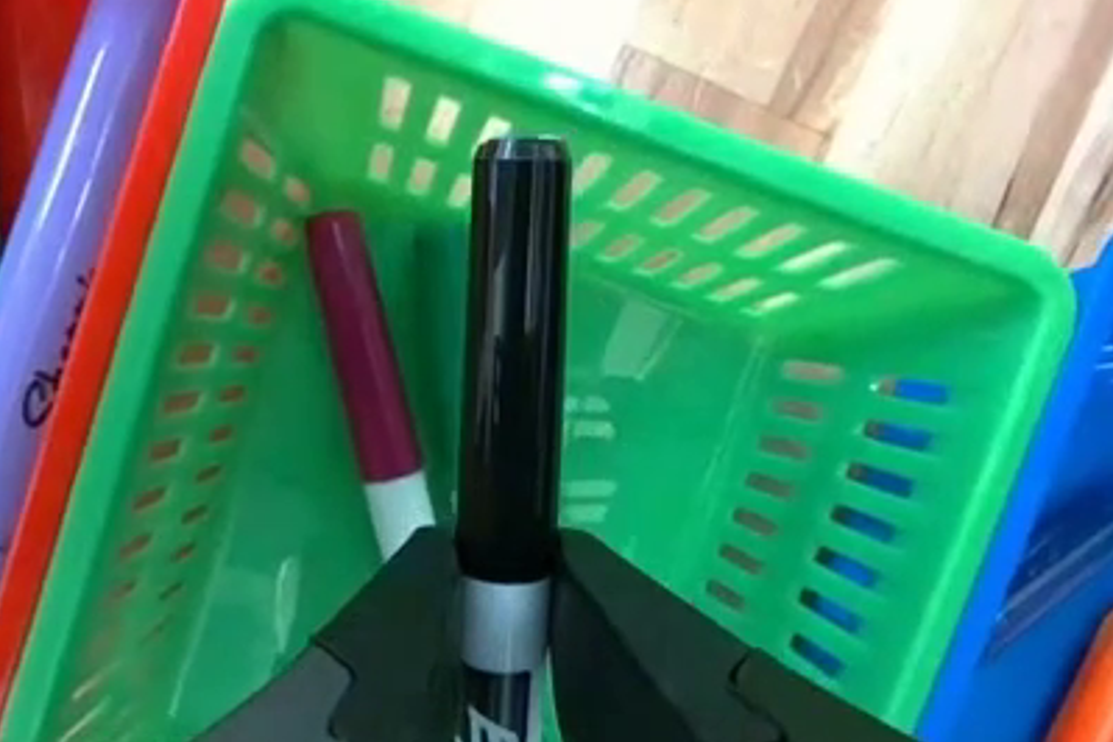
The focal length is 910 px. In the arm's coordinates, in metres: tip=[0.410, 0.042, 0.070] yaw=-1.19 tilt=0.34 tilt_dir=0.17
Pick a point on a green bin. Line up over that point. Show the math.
Green bin: pixel (846, 361)
Going straight down, the gripper lands at: (517, 579)
Offset right in the image: about 0.060 m
Offset up in the image: about 0.028 m
Image right, in the arm's axes = (cos(yaw), sin(yaw)) = (cos(-1.19), sin(-1.19)) = (0.372, -0.928)
Image up, in the arm's axes = (-sin(yaw), cos(yaw)) = (0.928, 0.372)
Move = offset right * image right + offset up * image up = 0.060 * (0.372, -0.928) + 0.028 * (0.928, 0.372) = (0.048, -0.045) m
Goal = tip + move = (0.410, 0.042) + (0.048, -0.045) = (0.458, -0.003) m
Length of the move = sqrt(0.048^2 + (-0.045)^2) = 0.066 m
Lined up already (within 0.02 m)? 0.066 >= 0.02, so no
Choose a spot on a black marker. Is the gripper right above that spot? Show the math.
Black marker: pixel (511, 386)
Going straight down, the gripper lands at: (517, 579)
Offset right in the image: about -0.003 m
Offset up in the image: about 0.023 m
Image right, in the arm's axes = (cos(yaw), sin(yaw)) = (cos(-1.19), sin(-1.19)) = (0.372, -0.928)
Image up, in the arm's axes = (-sin(yaw), cos(yaw)) = (0.928, 0.372)
Move = offset right * image right + offset up * image up = -0.003 * (0.372, -0.928) + 0.023 * (0.928, 0.372) = (0.020, 0.011) m
Goal = tip + move = (0.410, 0.042) + (0.020, 0.011) = (0.430, 0.053) m
Length of the move = sqrt(0.020^2 + 0.011^2) = 0.023 m
Lined up (within 0.02 m)? 0.023 >= 0.02, so no
